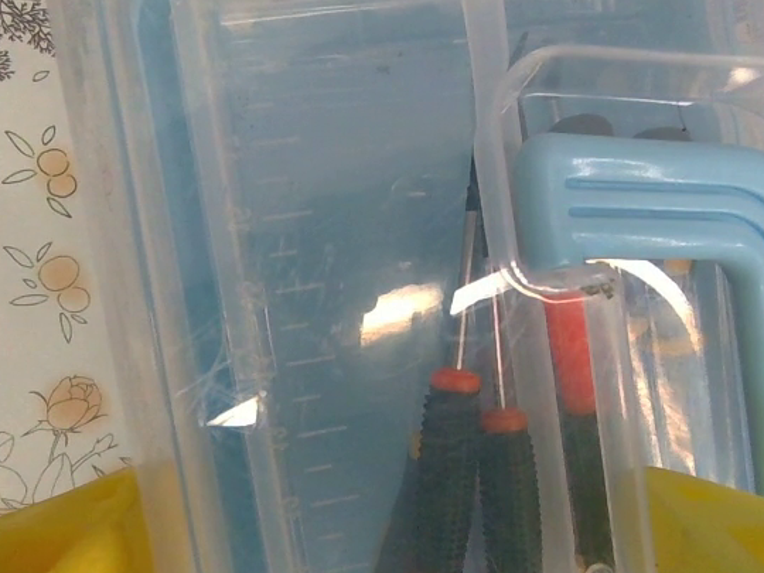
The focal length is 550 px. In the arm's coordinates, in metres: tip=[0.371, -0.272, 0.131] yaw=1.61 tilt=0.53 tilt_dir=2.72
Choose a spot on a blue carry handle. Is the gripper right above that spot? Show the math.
Blue carry handle: at (594, 195)
Spot straight below the gripper: (328, 394)
Error right in the image ≈ 0.027 m
Error up in the image ≈ 0.049 m
Image right, in the arm's axes = (cos(yaw), sin(yaw)) = (cos(1.61), sin(1.61)) = (-0.039, 0.999)
Image up, in the arm's axes = (-sin(yaw), cos(yaw)) = (-0.999, -0.039)
Move = error right × image right + error up × image up = 0.027 × (-0.039, 0.999) + 0.049 × (-0.999, -0.039) = (-0.050, 0.025) m
New position = tip + move = (0.371, -0.272) + (-0.050, 0.025) = (0.321, -0.247) m
Distance to move = √((-0.050)² + 0.025²) = 0.056 m
Lined up (within 0.02 m)? 0.056 ≥ 0.02, so no
